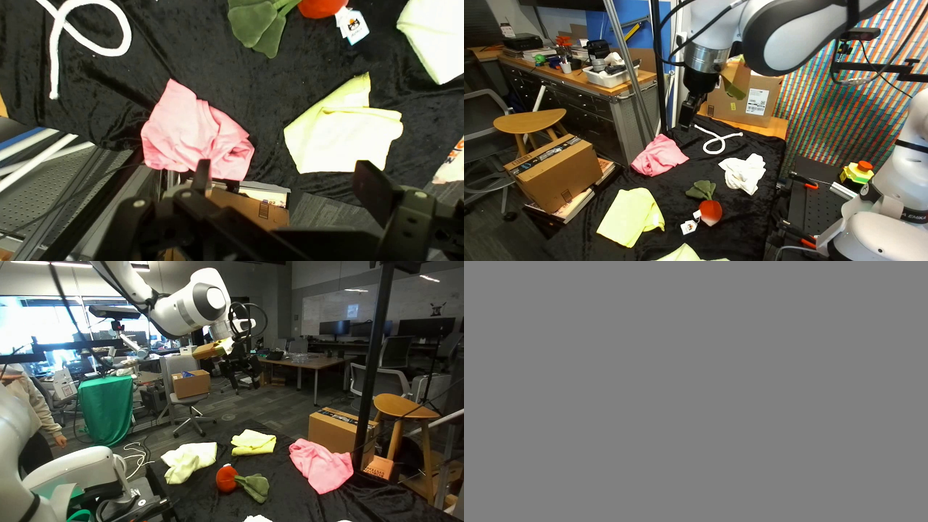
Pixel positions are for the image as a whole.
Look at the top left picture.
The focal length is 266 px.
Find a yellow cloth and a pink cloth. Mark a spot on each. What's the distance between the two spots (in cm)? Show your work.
Yellow cloth: pixel (345, 142), depth ≈ 50.5 cm
Pink cloth: pixel (190, 127), depth ≈ 54.0 cm
Gap in the image plane ≈ 30.0 cm
Depth gap = 54.0 - 50.5 = 3.5 cm
Straight-line distance = √(gap in the image plane² + depth gap²) = √(30.0² + 3.5²) = 30.2 cm
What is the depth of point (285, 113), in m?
0.521
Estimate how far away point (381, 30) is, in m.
0.417
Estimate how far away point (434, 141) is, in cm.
49.2
